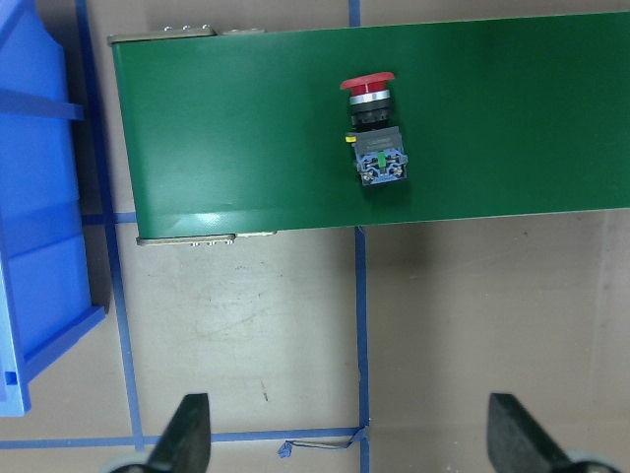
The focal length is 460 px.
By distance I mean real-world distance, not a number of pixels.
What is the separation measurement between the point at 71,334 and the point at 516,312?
1.371ft

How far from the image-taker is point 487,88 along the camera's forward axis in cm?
35.1

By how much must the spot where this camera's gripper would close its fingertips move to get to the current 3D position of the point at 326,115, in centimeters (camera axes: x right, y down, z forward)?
(-0.6, -15.2, 19.4)

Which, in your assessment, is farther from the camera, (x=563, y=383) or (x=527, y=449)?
(x=563, y=383)

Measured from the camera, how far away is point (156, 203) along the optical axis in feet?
1.196

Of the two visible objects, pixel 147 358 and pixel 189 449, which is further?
pixel 147 358

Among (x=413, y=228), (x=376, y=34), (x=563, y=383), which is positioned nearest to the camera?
(x=376, y=34)

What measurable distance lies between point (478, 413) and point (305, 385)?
0.609 ft

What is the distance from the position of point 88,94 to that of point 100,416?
1.065 feet

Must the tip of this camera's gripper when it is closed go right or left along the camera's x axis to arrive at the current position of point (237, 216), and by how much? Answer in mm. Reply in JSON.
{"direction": "left", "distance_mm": 77}

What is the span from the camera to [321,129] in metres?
0.356

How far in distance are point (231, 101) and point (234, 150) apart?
0.119 feet

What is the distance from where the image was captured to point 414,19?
405mm

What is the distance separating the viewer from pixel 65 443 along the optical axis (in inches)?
19.05

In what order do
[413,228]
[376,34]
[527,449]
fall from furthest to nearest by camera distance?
[413,228], [376,34], [527,449]

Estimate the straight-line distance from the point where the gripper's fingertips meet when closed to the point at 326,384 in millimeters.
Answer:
327

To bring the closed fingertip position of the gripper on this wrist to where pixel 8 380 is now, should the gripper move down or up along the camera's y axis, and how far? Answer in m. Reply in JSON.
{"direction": "down", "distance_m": 0.042}

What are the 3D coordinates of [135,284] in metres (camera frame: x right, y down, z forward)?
(-0.180, 0.045, 0.451)

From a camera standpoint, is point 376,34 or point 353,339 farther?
point 353,339

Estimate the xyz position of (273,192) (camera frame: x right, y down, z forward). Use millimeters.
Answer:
(-35, -36, 364)

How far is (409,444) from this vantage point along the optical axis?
1.603 ft

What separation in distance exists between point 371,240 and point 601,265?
0.757ft

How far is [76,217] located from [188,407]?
1.149 feet

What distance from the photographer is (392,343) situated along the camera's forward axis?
0.466 m

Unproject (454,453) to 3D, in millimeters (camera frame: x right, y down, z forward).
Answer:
(147, 232, 491)

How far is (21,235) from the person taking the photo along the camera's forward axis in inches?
13.32

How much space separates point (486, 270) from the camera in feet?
1.481
